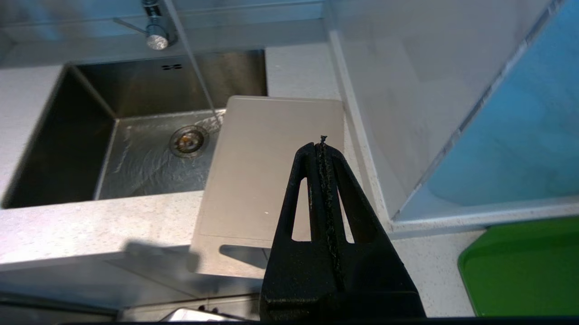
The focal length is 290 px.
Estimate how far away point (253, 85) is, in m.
0.832
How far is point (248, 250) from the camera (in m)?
0.472
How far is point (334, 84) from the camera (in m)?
0.647
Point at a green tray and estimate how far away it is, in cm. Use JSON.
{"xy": [519, 262], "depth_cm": 45.0}
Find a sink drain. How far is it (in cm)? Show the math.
Position in the image: (190, 138)
Opposite edges: (169, 141), (207, 141)
Size in pixels = 207 - 169 = 38 px
Real size: about 11.6 cm
Depth = focal length * real size / size in pixels = 290 * 11.6 / 38 = 88.5 cm
